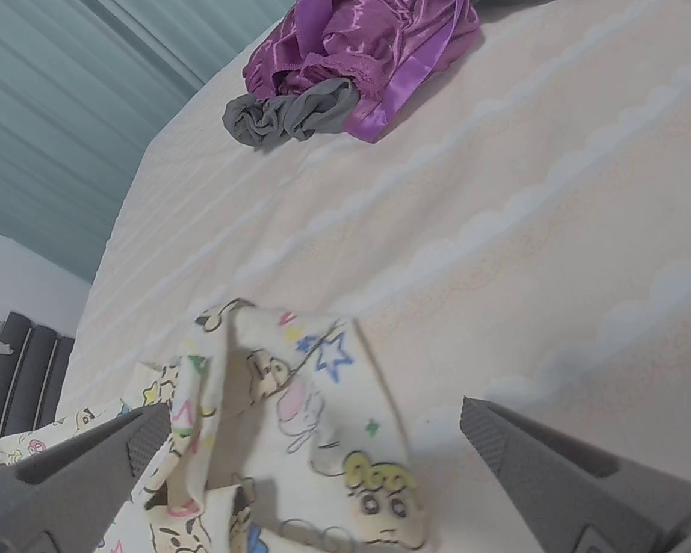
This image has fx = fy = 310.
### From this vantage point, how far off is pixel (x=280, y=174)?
roughly 11.5 inches

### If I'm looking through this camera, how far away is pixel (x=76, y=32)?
roughly 31.8 inches

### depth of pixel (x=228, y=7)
roughly 39.2 inches

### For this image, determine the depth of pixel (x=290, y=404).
roughly 6.5 inches

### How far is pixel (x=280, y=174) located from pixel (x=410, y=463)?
roughly 10.3 inches

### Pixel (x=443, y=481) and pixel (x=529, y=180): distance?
roughly 5.8 inches

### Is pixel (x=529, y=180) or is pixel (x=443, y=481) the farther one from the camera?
pixel (x=529, y=180)

